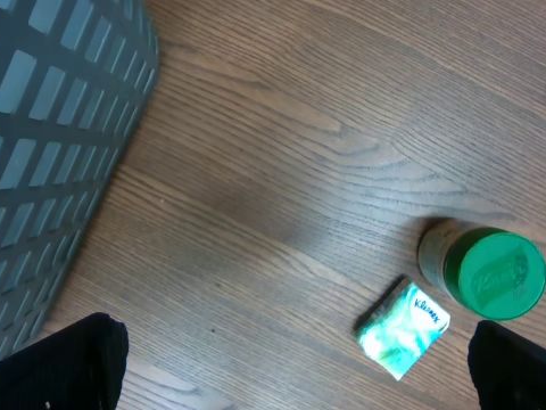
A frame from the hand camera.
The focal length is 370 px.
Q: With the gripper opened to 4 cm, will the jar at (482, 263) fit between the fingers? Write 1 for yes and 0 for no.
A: 0
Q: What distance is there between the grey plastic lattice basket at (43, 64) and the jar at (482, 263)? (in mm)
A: 284
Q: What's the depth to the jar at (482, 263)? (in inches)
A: 10.3
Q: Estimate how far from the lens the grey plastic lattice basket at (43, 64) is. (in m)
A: 0.161
